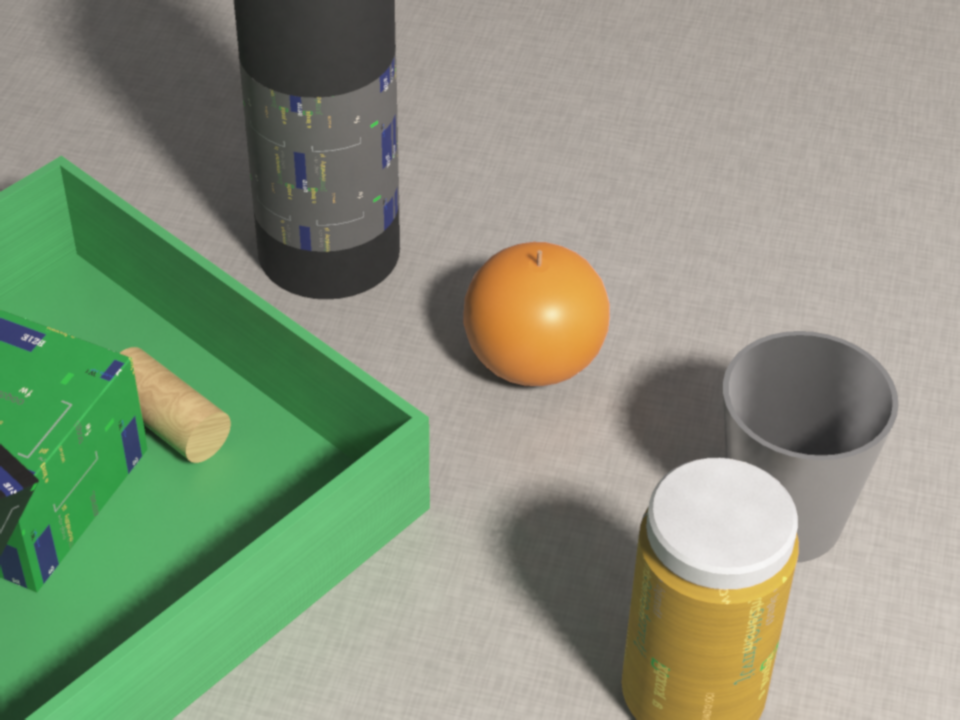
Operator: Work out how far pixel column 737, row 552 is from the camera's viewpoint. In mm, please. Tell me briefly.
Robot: Roughly 852 millimeters.
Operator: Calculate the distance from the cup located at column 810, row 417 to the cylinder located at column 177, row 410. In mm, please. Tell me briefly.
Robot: It's about 344 millimeters.
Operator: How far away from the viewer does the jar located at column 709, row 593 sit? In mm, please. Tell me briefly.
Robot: Its depth is about 858 millimeters.
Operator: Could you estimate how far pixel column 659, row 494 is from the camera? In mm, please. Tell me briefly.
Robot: The camera is 874 millimeters from pixel column 659, row 494.
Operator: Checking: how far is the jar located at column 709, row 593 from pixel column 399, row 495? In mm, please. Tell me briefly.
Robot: Around 218 millimeters.
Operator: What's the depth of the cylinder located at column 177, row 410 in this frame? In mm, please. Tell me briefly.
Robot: Close to 1053 millimeters.
